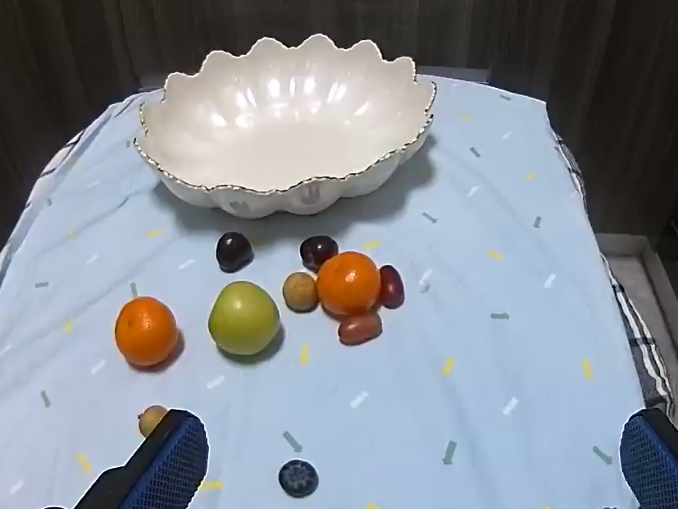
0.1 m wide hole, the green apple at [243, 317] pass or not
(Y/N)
Y
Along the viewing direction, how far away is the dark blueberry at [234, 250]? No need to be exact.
The depth is 38 cm.
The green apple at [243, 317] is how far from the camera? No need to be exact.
31 cm or so.
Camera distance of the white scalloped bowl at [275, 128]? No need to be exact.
52 cm from the camera.
